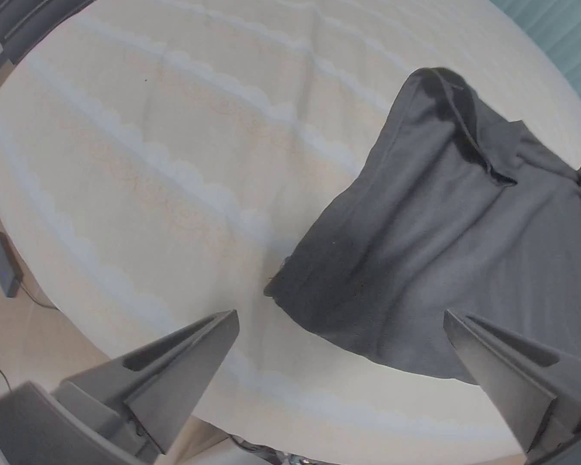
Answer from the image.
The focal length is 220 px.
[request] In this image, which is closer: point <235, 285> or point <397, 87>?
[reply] point <235, 285>
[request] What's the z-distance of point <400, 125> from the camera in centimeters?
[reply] 16 cm
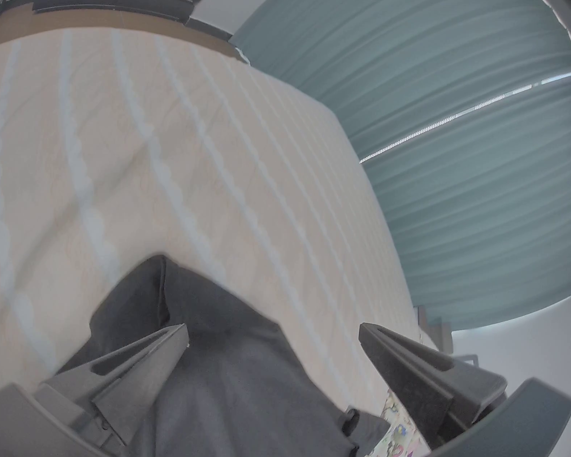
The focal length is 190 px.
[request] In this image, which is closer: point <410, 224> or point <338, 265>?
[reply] point <338, 265>
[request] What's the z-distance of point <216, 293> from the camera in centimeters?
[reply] 15 cm
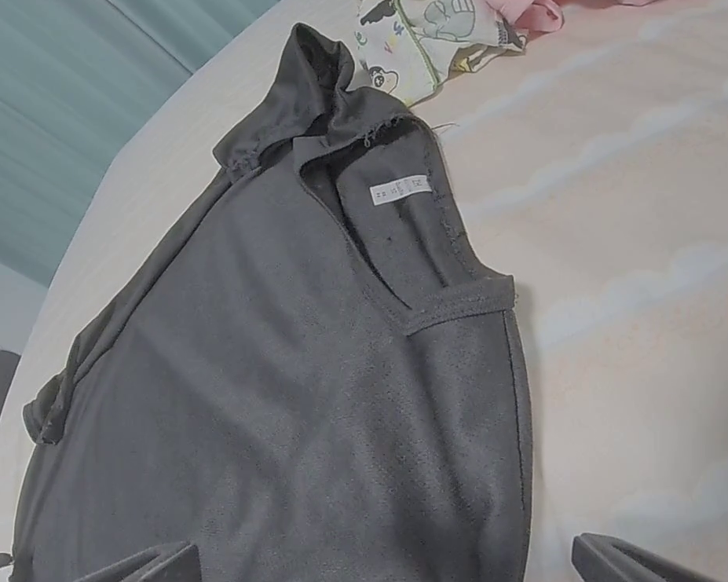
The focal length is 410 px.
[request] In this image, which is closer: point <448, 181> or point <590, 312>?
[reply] point <590, 312>
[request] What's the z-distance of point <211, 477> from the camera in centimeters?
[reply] 21 cm
